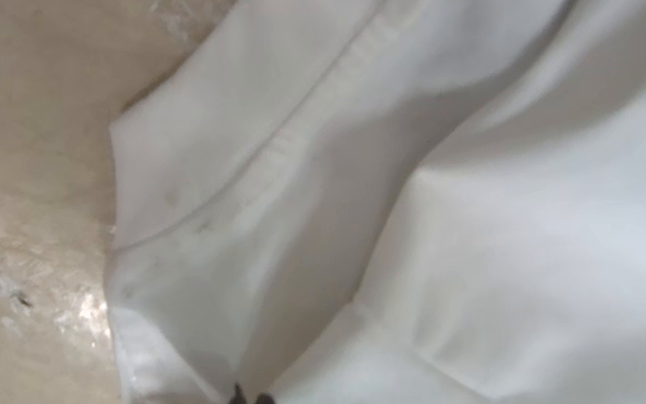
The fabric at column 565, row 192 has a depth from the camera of 9.4 cm.
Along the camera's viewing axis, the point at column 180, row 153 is 10.4 cm out.
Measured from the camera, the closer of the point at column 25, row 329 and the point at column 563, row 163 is the point at column 563, row 163.
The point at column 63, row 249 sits 10.9 cm from the camera.
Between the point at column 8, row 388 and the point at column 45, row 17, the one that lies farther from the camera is the point at column 8, row 388.
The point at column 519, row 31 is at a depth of 9.3 cm.
